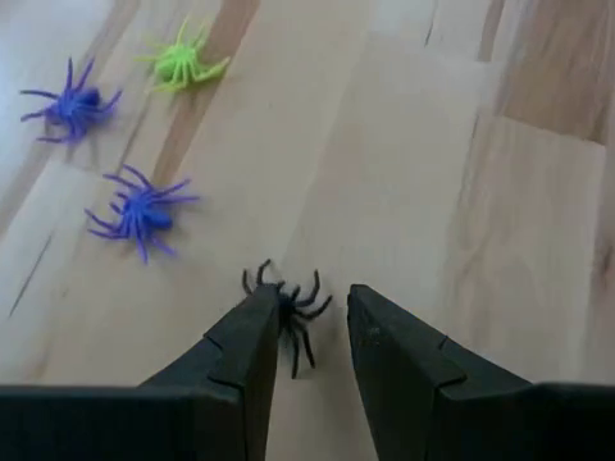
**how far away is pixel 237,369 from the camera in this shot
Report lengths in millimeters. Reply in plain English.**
I'd estimate 62 mm.

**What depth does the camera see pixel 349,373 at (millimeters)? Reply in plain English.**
Roughly 120 mm from the viewpoint.

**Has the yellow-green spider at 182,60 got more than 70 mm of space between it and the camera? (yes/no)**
Yes

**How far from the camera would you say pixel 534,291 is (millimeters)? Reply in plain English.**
131 mm, roughly.

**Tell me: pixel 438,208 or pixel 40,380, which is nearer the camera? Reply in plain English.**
Pixel 40,380, it seems.

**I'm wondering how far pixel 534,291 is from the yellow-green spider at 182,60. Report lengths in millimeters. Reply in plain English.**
Around 143 mm.

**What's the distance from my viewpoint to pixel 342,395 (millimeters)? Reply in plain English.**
That's 117 mm.

